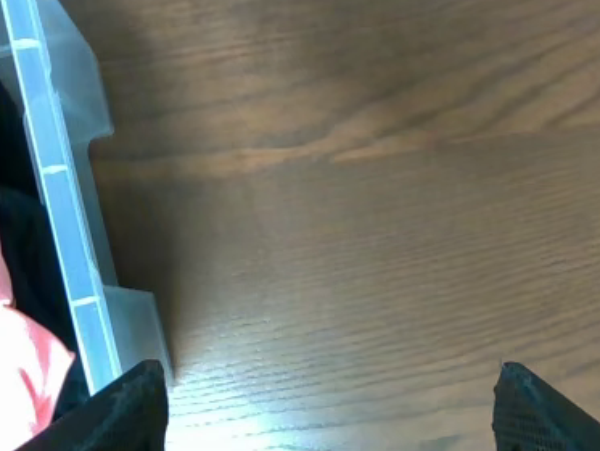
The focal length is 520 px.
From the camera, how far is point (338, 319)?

Around 32.8 centimeters.

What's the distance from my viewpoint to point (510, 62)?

Around 33.9 centimeters.

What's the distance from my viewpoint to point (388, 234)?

Around 33.2 centimeters.

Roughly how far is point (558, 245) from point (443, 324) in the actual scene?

Around 9.2 centimeters.

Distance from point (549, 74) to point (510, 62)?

Around 2.8 centimeters.

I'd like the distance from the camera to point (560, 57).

Around 33.9 centimeters.

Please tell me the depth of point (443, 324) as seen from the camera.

Around 32.7 centimeters.

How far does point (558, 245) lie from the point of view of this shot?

Around 32.9 centimeters.

